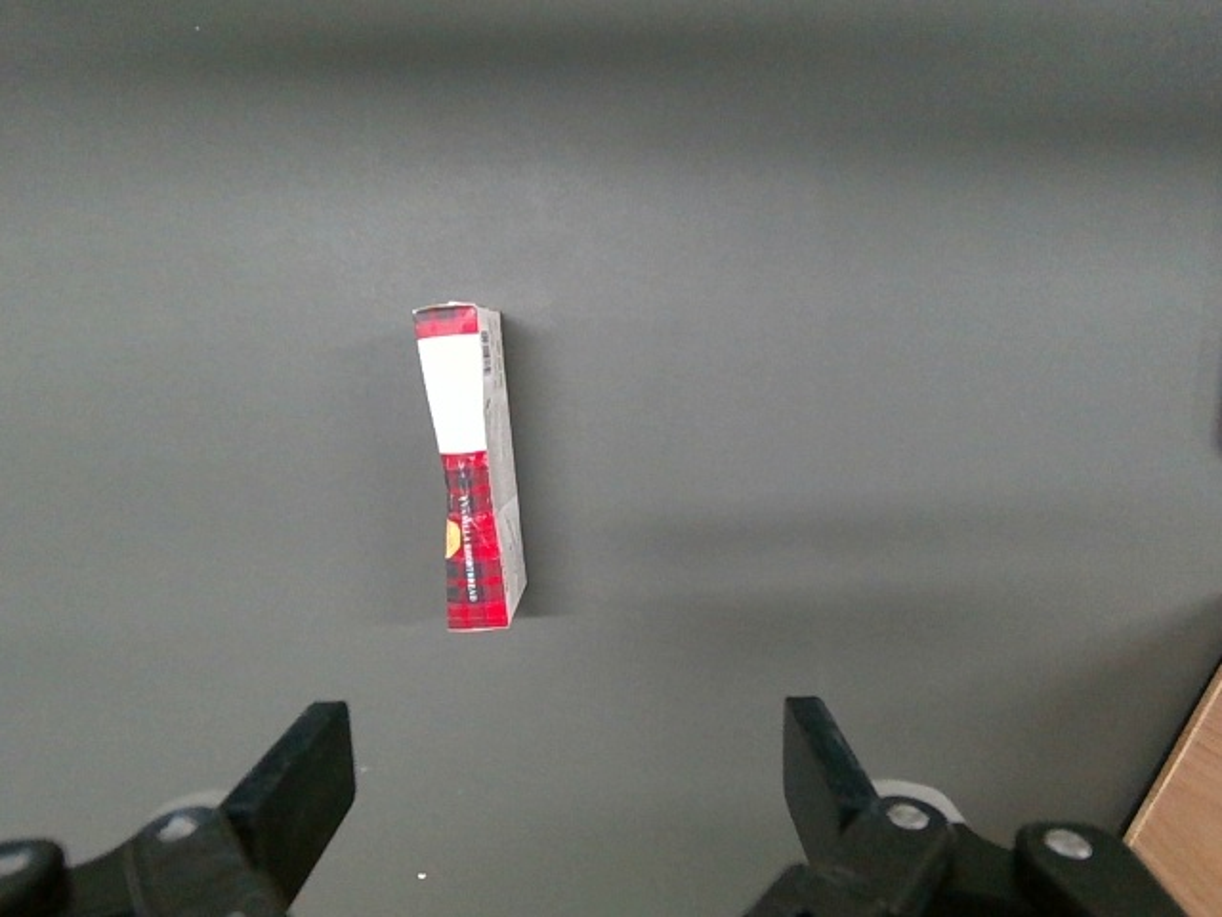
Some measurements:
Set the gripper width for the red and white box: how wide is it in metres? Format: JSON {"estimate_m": 0.046}
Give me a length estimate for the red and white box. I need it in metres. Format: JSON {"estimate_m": 0.214}
